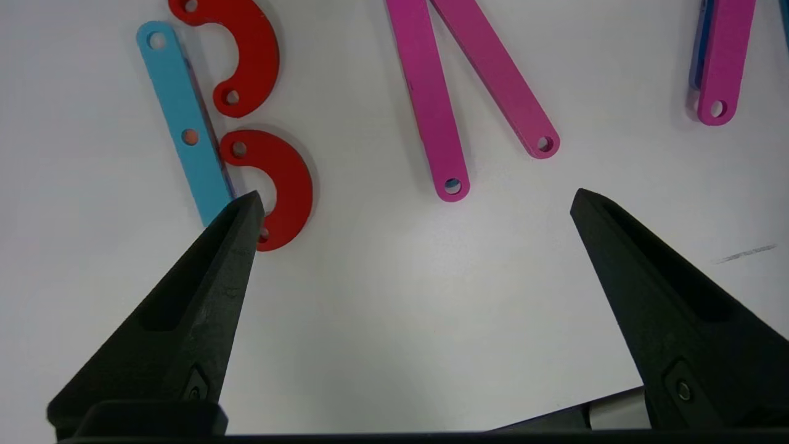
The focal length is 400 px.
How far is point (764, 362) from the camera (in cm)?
6.6
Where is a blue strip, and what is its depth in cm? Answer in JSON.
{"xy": [185, 123], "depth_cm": 21.6}
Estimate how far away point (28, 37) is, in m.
0.22
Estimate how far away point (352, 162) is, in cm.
23.4
